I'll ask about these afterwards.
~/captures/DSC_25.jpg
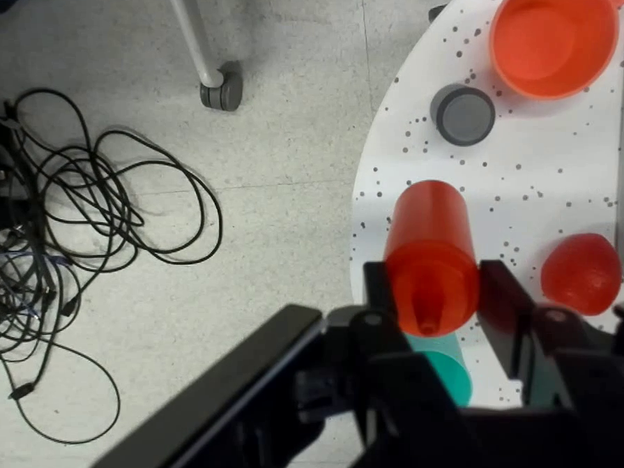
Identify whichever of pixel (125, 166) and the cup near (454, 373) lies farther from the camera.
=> pixel (125, 166)
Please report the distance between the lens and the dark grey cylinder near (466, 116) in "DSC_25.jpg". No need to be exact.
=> about 9 inches
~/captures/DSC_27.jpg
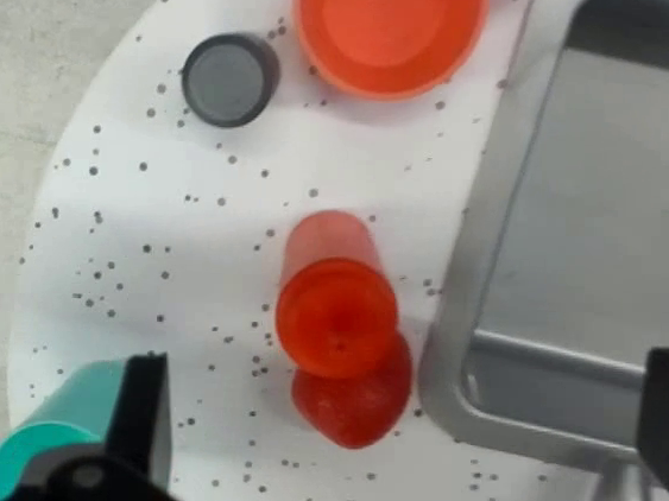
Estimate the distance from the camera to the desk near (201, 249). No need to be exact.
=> about 13 inches
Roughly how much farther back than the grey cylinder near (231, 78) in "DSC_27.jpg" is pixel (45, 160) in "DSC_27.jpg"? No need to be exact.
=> about 24 inches
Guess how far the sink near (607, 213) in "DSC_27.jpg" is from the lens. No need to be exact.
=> about 15 inches
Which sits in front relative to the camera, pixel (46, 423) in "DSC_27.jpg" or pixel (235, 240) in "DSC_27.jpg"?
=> pixel (46, 423) in "DSC_27.jpg"
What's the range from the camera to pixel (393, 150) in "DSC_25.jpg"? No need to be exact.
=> about 12 inches
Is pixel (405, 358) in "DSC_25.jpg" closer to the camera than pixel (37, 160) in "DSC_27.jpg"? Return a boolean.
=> true
